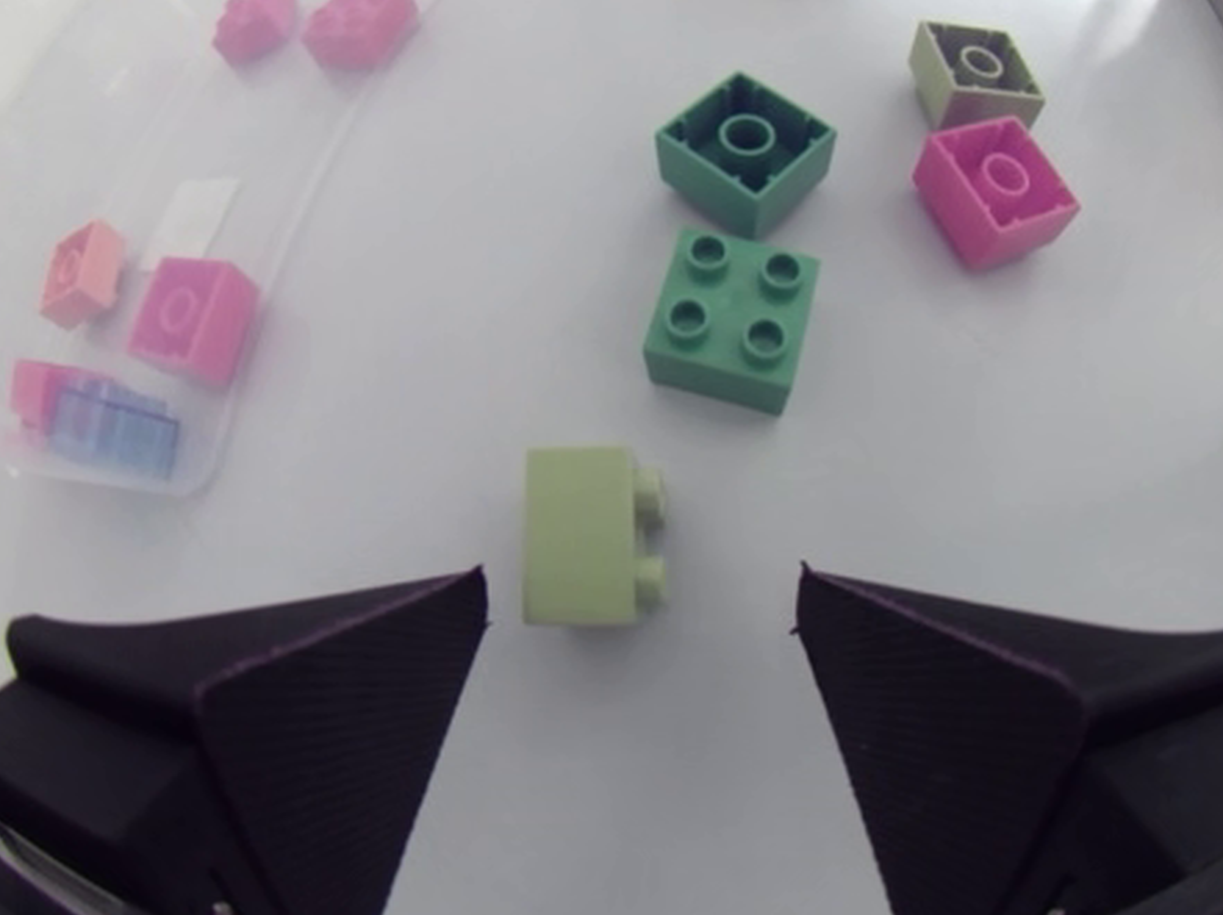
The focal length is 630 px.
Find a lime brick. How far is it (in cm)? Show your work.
Position in the image: (589, 536)
Opposite edges: (593, 447), (593, 625)
Span in pixels = 625 - 447 = 178 px
Real span: about 3.1 cm
Distance from the camera = focal length * real span / span in pixels = 630 * 3.1 / 178 = 11.0 cm
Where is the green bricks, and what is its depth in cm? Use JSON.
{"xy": [736, 323], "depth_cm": 12.6}
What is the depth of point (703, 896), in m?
0.110
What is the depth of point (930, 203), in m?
0.145
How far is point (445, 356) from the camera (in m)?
0.152
